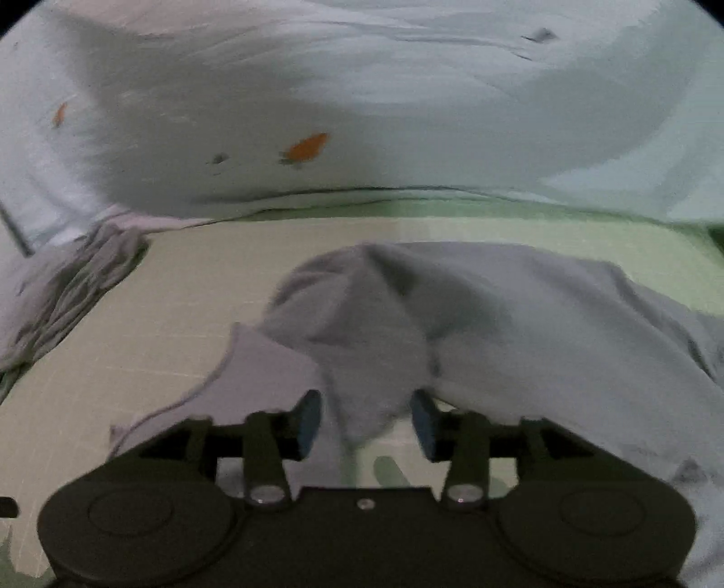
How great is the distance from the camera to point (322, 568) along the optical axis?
0.039 m

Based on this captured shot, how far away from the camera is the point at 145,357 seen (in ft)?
0.872

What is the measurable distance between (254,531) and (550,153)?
436mm

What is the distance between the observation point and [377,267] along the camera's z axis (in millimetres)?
241

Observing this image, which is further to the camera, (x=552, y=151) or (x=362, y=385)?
(x=552, y=151)

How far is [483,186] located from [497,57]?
0.553ft

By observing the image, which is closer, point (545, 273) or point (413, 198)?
point (545, 273)

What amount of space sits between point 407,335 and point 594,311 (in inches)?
6.66

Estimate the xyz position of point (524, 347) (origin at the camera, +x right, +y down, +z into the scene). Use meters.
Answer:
(0.114, 0.020, 0.232)

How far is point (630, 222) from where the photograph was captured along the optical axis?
0.355 m

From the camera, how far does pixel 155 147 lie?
36.8 centimetres

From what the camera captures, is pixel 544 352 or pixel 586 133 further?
pixel 586 133

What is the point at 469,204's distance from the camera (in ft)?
1.292

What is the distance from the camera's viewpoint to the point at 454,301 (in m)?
0.249

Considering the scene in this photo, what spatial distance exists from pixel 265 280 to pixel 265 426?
0.256 m

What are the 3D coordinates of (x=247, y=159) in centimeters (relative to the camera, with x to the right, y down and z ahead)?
(-16.1, -21.0, 38.5)

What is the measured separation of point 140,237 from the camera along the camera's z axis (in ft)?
1.266

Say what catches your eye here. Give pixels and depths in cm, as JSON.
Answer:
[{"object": "grey garment", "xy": [475, 326], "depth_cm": 24.6}, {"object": "pale sheet", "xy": [362, 104], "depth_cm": 31.6}]
